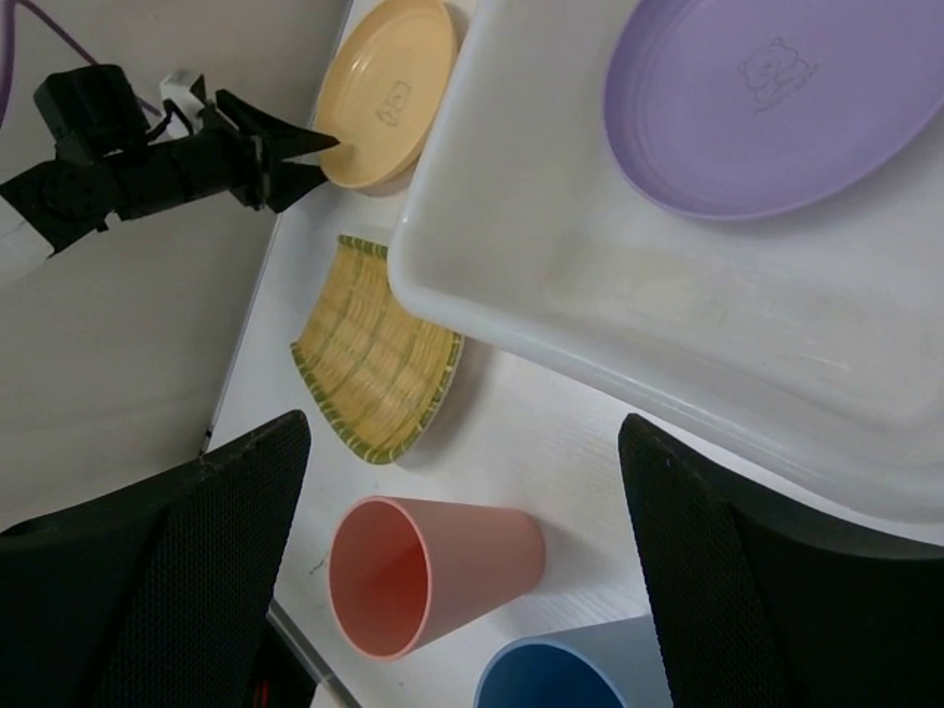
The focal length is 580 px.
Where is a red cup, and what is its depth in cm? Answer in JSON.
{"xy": [415, 598], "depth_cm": 36.6}
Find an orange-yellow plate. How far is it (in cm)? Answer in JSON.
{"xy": [388, 74], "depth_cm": 59.5}
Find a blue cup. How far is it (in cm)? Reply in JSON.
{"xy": [605, 664], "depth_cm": 23.6}
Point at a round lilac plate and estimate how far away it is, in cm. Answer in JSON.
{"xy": [748, 109], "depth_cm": 35.4}
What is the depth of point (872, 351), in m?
0.294
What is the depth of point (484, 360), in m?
0.459
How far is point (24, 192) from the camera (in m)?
0.428
